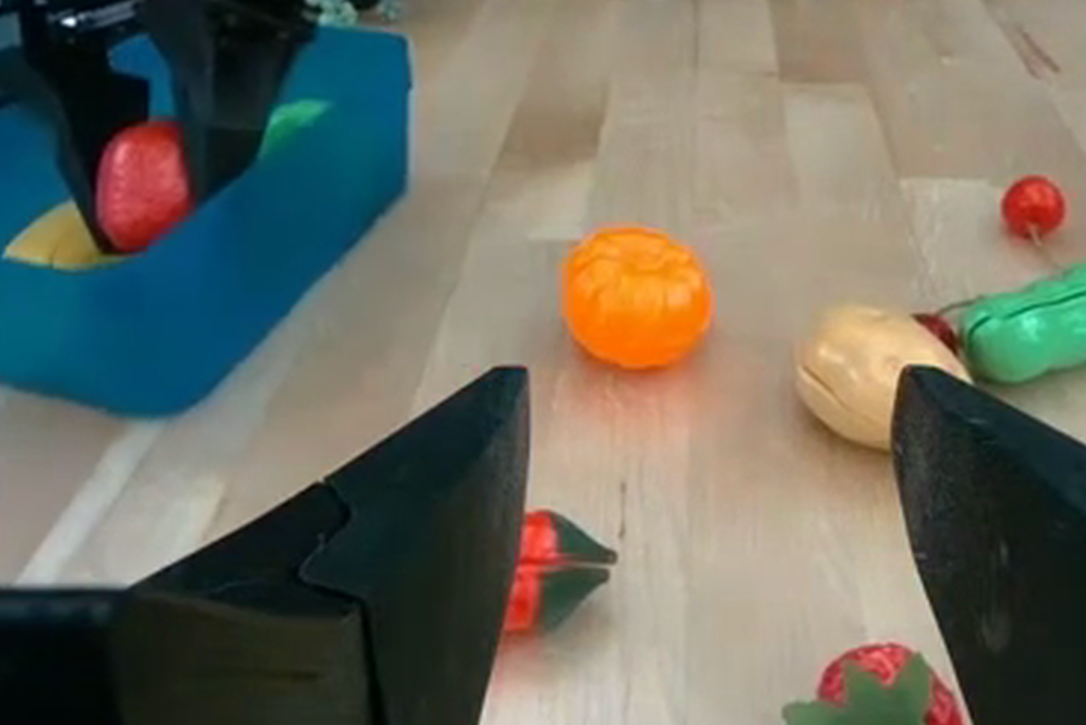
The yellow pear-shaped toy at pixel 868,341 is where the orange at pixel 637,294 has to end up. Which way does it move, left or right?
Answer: right
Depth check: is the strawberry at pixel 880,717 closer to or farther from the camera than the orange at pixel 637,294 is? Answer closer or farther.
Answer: closer
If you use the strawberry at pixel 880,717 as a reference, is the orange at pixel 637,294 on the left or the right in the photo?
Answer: left
